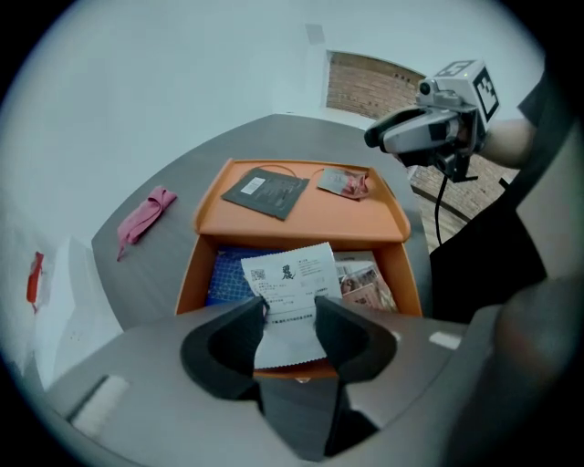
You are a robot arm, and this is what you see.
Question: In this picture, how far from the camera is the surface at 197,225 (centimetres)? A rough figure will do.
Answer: 13 cm

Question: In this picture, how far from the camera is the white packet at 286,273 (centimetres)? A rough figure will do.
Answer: 11 cm

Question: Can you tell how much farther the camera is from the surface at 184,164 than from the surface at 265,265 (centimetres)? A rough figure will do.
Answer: 25 cm

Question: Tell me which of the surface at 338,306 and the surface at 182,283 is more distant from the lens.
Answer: The surface at 182,283

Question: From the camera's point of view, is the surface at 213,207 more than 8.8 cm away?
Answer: Yes

